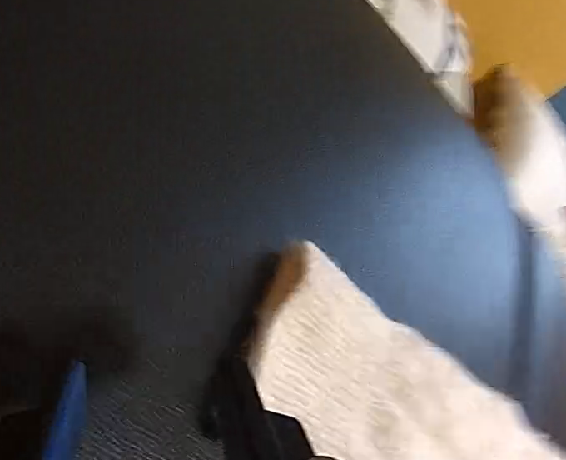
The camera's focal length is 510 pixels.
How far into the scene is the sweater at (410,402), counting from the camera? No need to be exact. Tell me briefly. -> Estimated at 21 cm.
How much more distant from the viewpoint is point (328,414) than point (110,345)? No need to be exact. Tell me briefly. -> Around 4 cm deeper.
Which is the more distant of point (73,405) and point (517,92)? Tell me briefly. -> I think point (517,92).
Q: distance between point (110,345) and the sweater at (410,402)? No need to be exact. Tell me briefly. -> 14 cm
